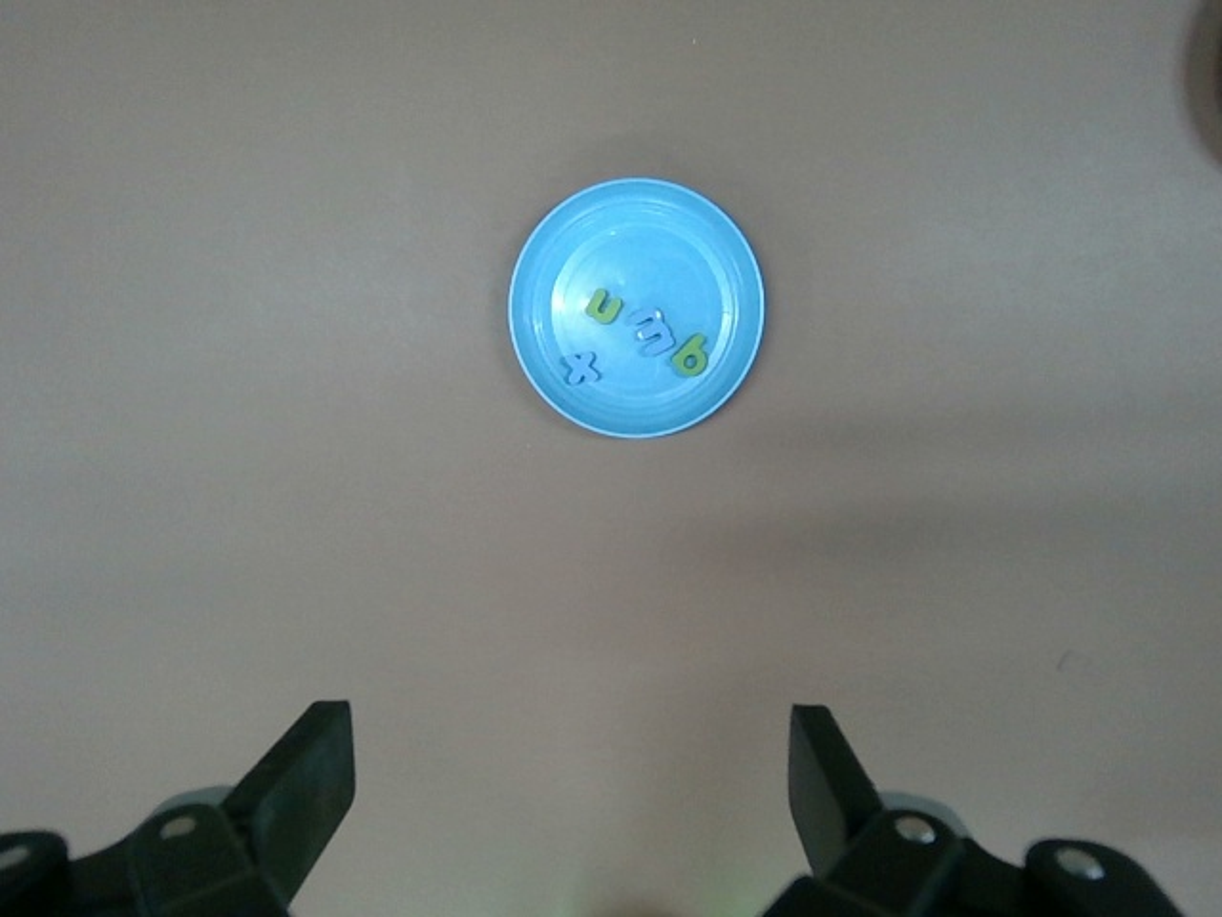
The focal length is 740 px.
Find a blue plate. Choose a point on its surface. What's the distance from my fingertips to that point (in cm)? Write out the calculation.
Where the fingertips would meet: at (570, 746), depth ≈ 16.4 cm
Blue plate: at (650, 239), depth ≈ 58.6 cm
Forward = object depth - fingertip depth = 58.6 - 16.4 = 42.2 cm
Right of the fingertips ≈ 3.7 cm
Down from the fingertips ≈ -24.2 cm
Distance = √(forward² + right² + down²) = √(42.2² + 3.7² + (-24.2)²) = 48.8 cm
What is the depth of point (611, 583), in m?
0.638
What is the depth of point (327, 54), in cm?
57.4
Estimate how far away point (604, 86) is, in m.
0.574
